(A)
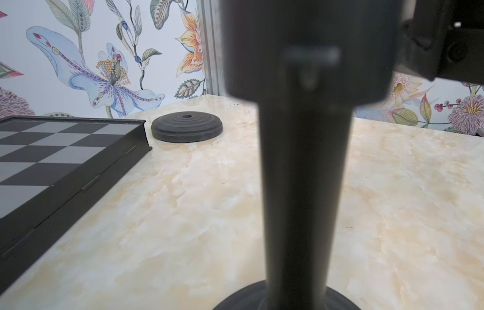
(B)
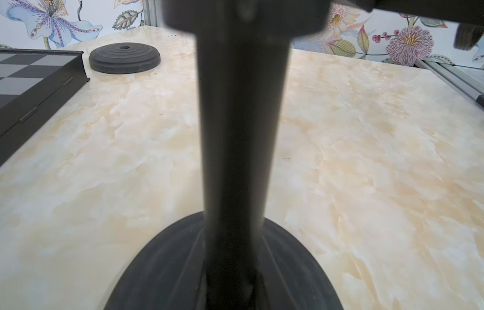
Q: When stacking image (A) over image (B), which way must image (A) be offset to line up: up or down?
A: up
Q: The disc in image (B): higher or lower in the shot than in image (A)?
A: higher
